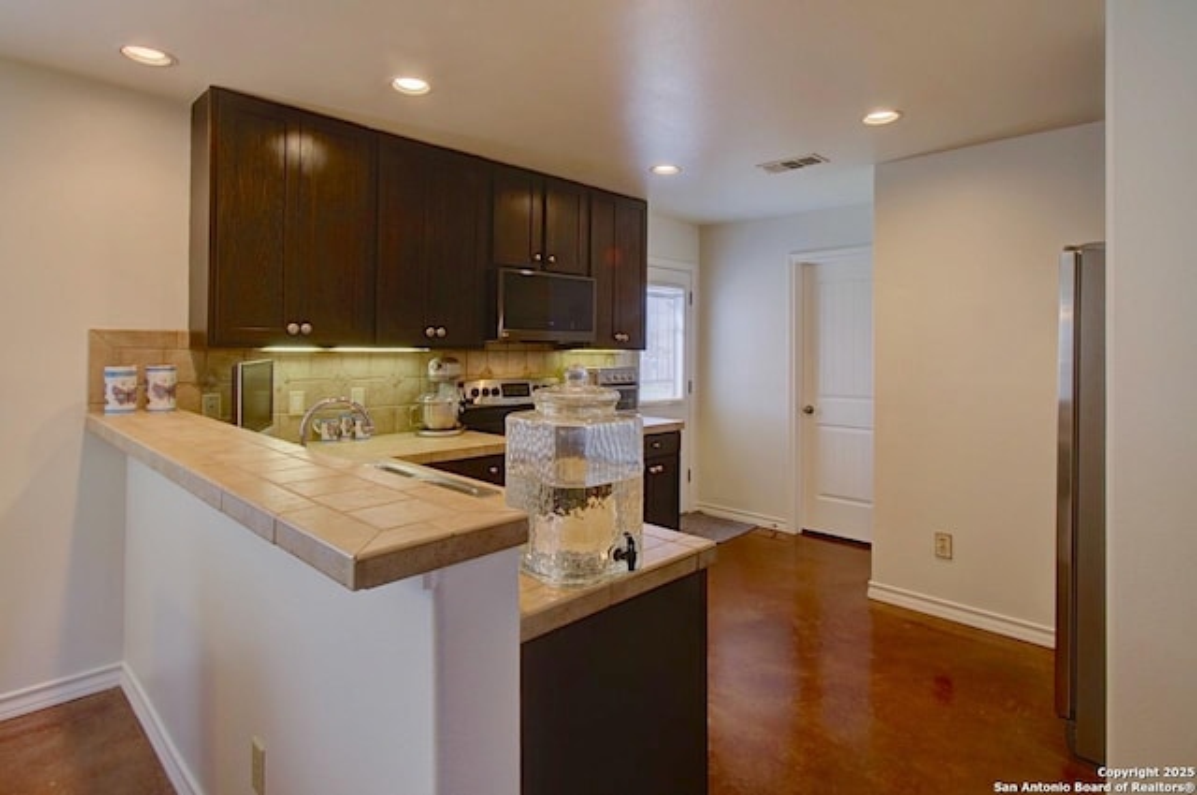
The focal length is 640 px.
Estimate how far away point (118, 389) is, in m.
2.42
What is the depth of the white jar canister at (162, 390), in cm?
248.8
